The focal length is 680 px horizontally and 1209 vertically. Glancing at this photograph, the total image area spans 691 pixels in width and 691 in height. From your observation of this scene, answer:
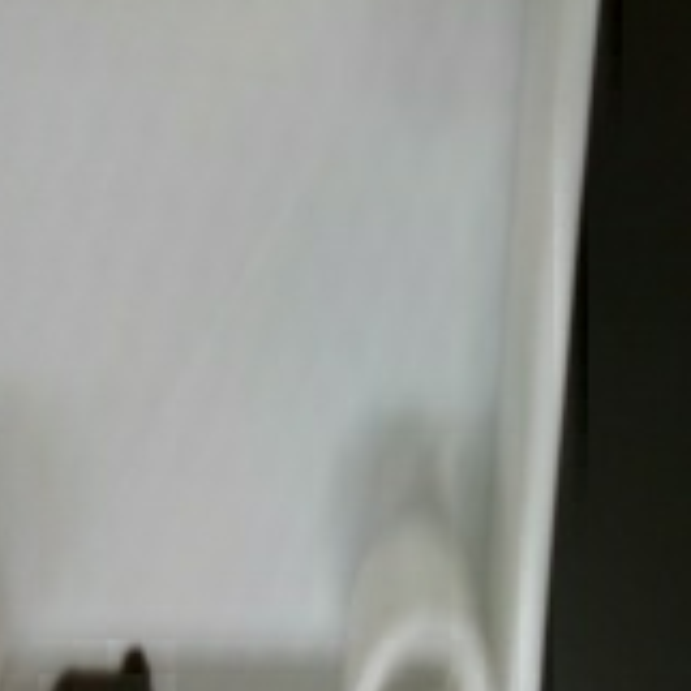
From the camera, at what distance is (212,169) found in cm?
16.0

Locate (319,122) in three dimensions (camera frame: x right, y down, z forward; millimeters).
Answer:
(-6, -29, 159)

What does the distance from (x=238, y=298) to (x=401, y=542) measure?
0.177 ft

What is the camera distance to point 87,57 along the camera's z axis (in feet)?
0.508

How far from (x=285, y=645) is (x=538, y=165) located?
94 mm

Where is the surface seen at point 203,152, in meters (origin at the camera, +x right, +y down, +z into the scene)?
(-0.032, -0.025, 0.159)

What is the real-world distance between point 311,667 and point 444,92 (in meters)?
0.090

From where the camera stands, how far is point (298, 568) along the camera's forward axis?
0.175 metres

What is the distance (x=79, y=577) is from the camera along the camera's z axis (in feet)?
0.568

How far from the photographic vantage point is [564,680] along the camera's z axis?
0.185 m

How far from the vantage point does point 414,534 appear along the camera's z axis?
174 mm

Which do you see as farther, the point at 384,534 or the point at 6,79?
the point at 384,534

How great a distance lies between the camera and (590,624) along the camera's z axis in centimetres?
18.3

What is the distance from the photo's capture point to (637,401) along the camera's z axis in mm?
173

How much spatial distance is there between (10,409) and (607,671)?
0.159m

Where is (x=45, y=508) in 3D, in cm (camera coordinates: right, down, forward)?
(-7.3, 2.2, 17.0)

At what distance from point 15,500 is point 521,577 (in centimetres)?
12.5

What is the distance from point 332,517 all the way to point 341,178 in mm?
49

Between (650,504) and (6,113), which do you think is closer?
(6,113)

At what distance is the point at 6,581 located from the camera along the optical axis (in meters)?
0.172
